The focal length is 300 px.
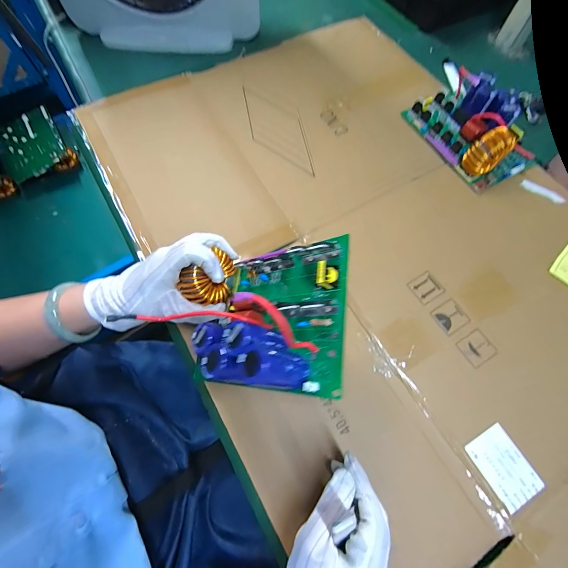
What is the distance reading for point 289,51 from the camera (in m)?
0.580

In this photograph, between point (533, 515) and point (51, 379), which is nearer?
point (533, 515)

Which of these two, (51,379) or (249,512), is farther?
(51,379)

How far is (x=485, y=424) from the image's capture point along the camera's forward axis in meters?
0.336

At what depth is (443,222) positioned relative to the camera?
444mm

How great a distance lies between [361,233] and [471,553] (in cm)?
37.3

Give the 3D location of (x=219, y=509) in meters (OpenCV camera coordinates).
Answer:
(-0.081, 0.286, 0.379)

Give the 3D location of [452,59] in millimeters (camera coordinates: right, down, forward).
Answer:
(341, -456, 609)

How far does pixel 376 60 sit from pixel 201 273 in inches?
22.40

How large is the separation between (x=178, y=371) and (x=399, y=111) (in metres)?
0.570

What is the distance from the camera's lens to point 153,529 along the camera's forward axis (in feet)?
1.166

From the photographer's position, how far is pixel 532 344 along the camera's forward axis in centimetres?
37.1

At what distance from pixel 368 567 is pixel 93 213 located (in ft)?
2.735

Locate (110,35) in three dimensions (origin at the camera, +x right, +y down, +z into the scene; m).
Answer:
(-0.340, -0.488, 0.588)

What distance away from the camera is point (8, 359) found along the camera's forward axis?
33.5 centimetres

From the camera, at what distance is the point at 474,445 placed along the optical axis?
1.078 ft

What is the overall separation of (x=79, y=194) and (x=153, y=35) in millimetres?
399

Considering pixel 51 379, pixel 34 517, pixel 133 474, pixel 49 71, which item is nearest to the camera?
pixel 34 517

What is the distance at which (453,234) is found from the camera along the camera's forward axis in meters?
0.435

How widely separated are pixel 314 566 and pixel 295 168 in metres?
0.475

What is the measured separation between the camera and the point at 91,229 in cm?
73.8

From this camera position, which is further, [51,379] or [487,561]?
[51,379]

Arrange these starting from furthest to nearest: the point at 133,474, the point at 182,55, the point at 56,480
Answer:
the point at 182,55
the point at 133,474
the point at 56,480
